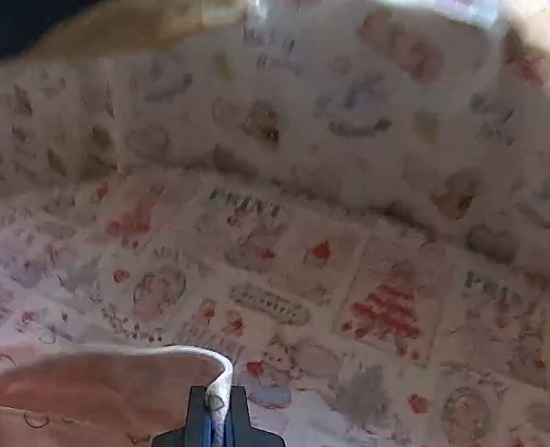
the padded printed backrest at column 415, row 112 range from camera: 0.208 meters
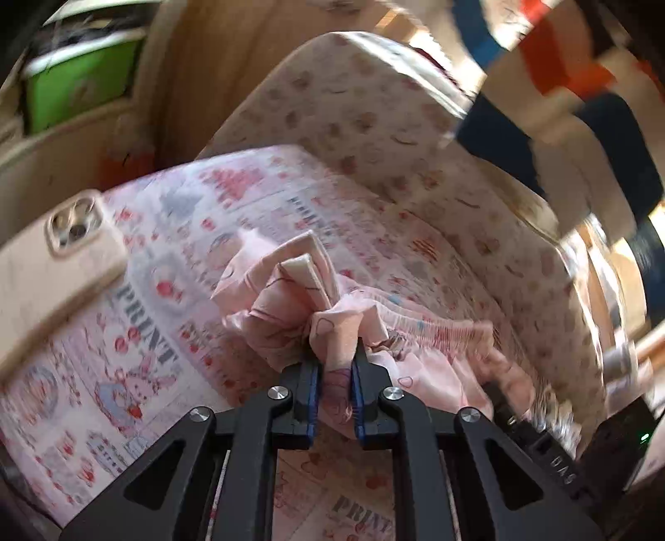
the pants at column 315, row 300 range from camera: 0.110 meters
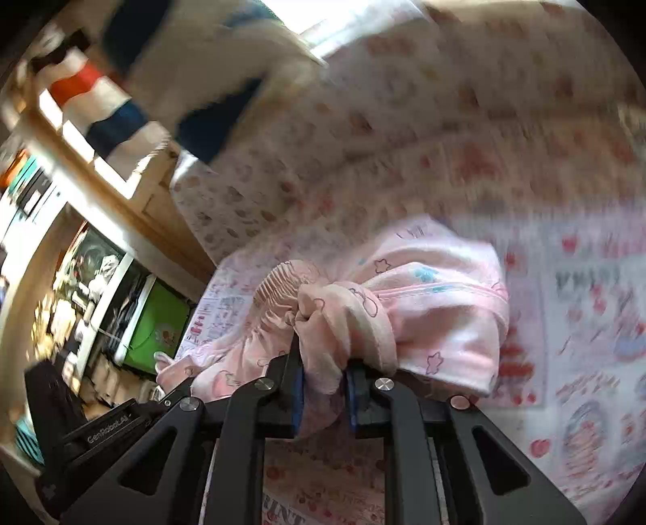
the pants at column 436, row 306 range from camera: 0.089 meters
